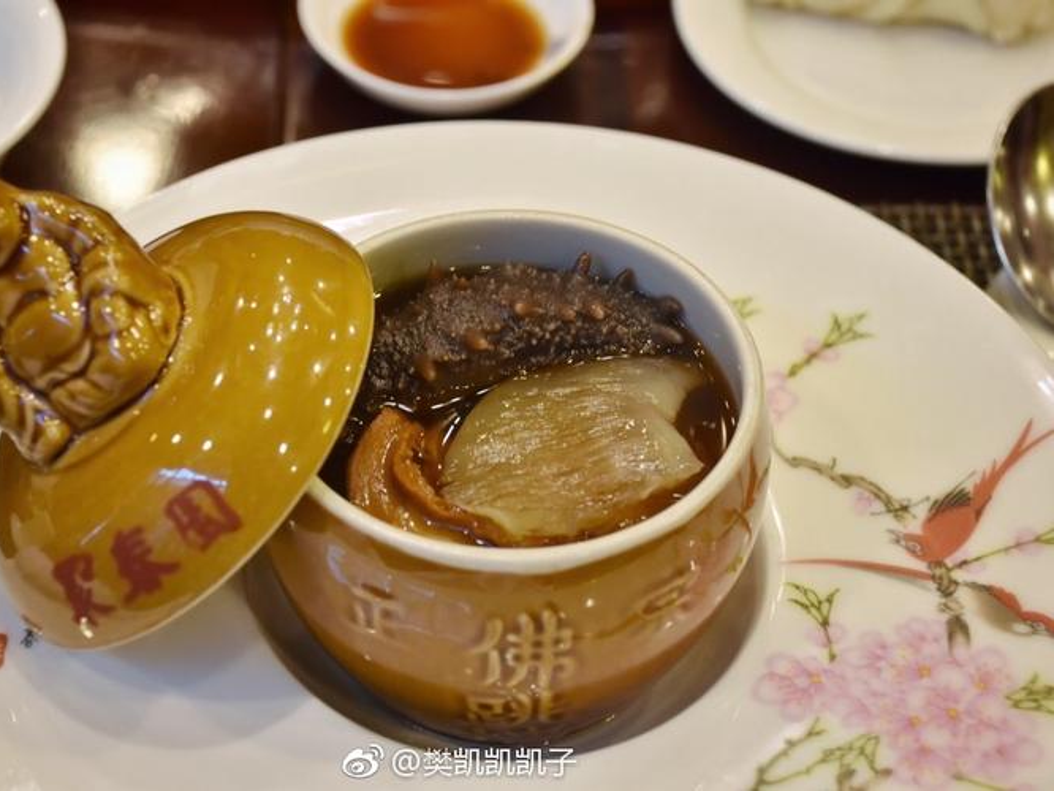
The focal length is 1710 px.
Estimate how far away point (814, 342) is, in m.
0.414
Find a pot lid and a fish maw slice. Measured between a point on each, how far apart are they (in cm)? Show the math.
Pot lid: at (178, 429), depth: about 32.7 cm
Fish maw slice: at (572, 450), depth: about 36.2 cm
Difference across the image: about 7.8 cm
Depth difference = 36.2 - 32.7 = 3.5 cm
Straight-line distance = sqrt(difference across the image^2 + depth difference^2) = sqrt(7.8^2 + 3.5^2) = 8.5 cm
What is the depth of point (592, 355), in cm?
38.1
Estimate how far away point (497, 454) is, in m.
0.364
